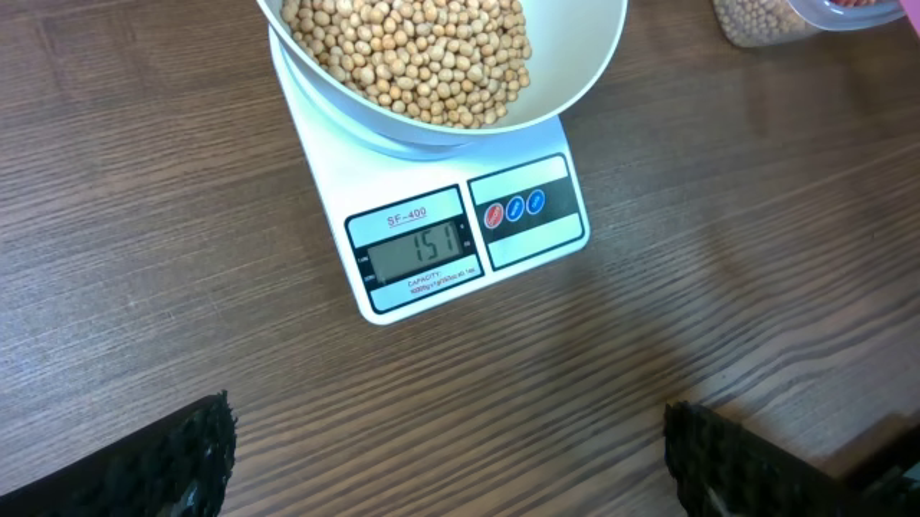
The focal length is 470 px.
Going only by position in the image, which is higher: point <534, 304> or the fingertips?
Point <534, 304>.

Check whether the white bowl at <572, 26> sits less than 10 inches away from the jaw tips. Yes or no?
Yes.

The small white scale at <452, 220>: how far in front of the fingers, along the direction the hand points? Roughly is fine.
18 centimetres.

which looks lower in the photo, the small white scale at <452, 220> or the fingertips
The fingertips.

